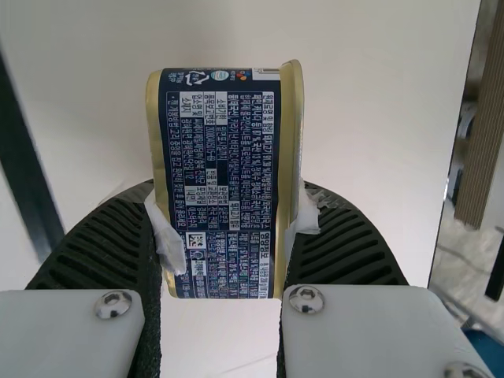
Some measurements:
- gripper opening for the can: 5 cm.
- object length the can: 8 cm.
